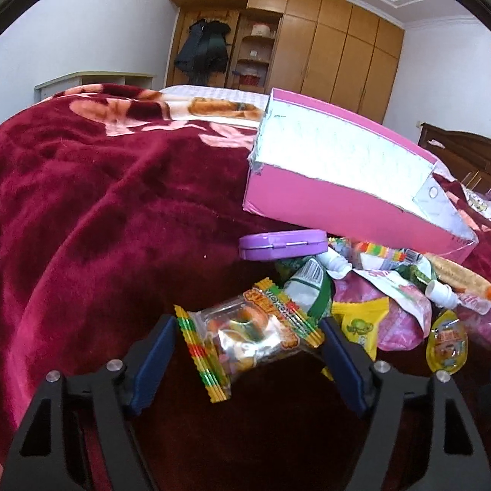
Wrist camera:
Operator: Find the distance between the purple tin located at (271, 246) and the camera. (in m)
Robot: Approximately 0.135 m.
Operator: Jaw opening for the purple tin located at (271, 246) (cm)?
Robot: That'd be about 1.6 cm.
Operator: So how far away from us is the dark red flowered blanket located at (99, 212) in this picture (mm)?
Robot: Around 138 mm.
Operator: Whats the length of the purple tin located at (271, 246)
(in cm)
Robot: That's around 5.6 cm.
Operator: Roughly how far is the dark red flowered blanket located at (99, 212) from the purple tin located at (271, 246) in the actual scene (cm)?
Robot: Best guess: 12.1 cm.
